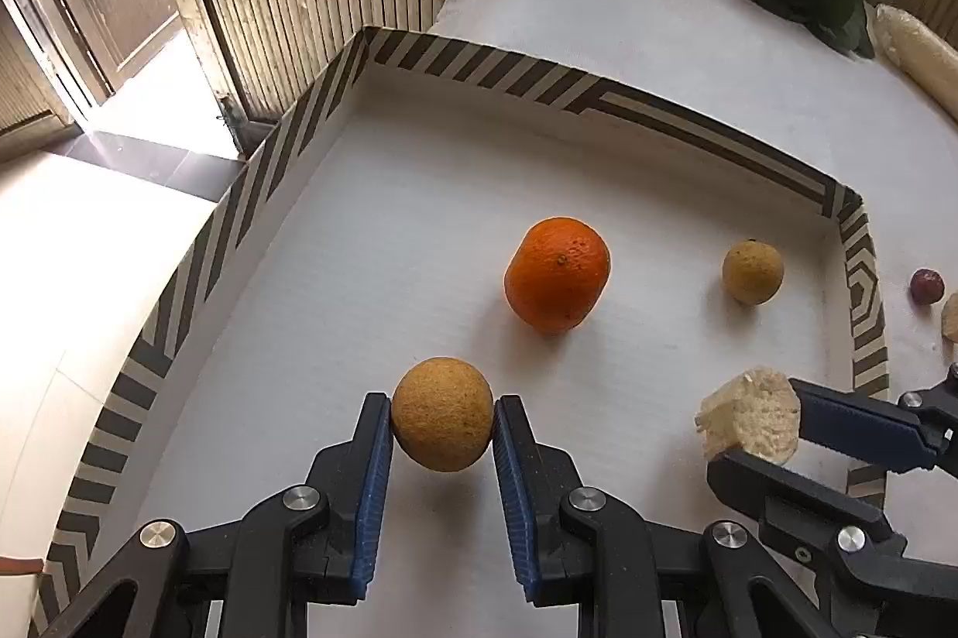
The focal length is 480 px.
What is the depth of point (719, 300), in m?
0.155
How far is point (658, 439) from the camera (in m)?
0.134
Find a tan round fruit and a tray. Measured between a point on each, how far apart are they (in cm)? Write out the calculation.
Tan round fruit: at (444, 401), depth ≈ 10.7 cm
Tray: at (362, 244), depth ≈ 16.4 cm
Offset across the image ≈ 5.0 cm
Depth offset = 16.4 - 10.7 = 5.7 cm
Distance = √(offset across the image² + depth offset²) = √(5.0² + 5.7²) = 7.6 cm
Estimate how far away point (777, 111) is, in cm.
20.9
